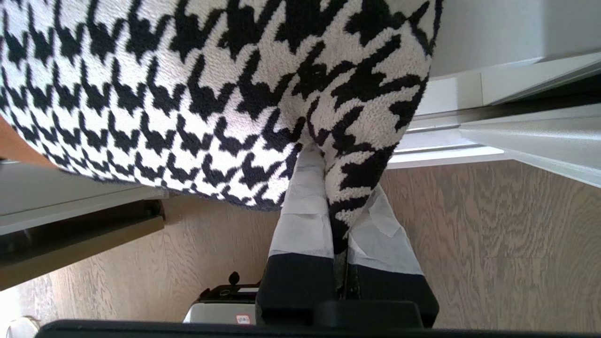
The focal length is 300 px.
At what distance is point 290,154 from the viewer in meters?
0.149

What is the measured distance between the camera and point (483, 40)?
15.1 centimetres

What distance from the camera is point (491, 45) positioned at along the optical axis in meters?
0.150
